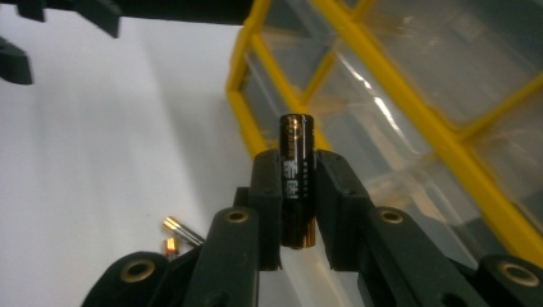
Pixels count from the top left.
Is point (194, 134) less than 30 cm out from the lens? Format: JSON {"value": false}
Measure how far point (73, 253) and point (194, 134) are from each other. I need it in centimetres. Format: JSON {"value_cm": 18.2}
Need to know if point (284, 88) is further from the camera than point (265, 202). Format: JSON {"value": true}
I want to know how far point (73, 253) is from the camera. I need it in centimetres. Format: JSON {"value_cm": 24.6}
